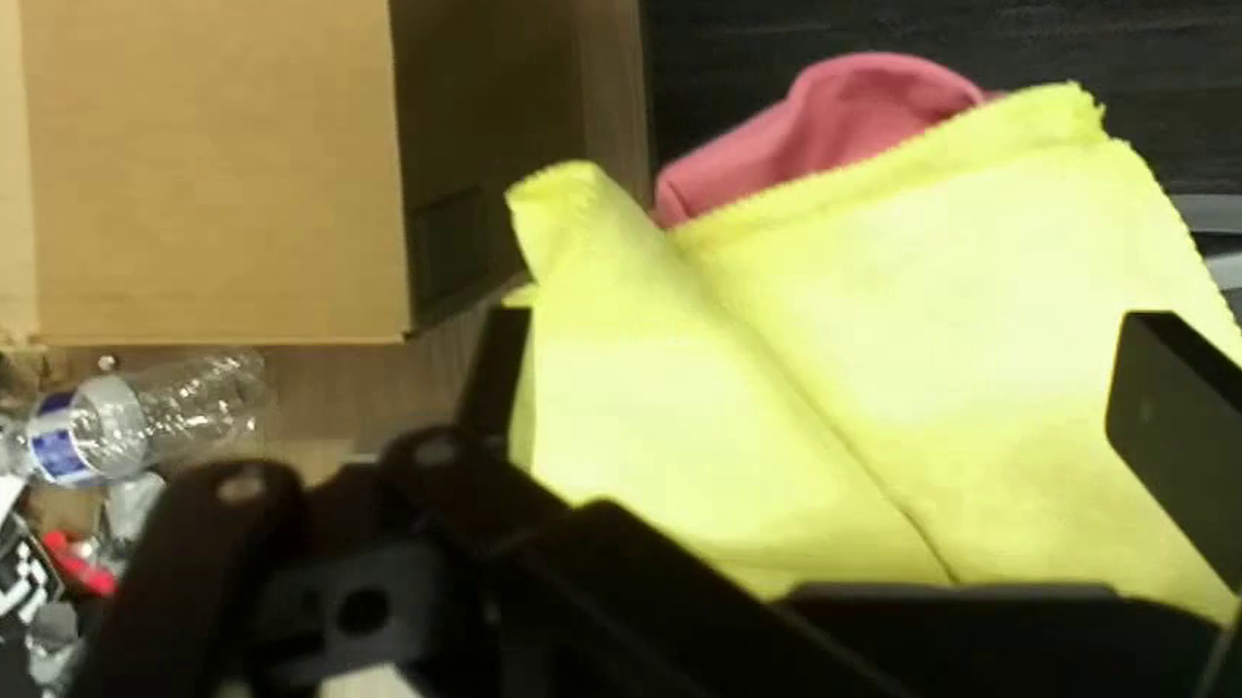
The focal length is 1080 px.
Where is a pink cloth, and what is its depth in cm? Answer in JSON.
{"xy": [840, 127], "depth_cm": 26.6}
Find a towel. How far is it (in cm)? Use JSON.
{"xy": [898, 312], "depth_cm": 22.7}
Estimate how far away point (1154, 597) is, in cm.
21.7
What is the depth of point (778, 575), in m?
0.220
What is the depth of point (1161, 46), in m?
1.227
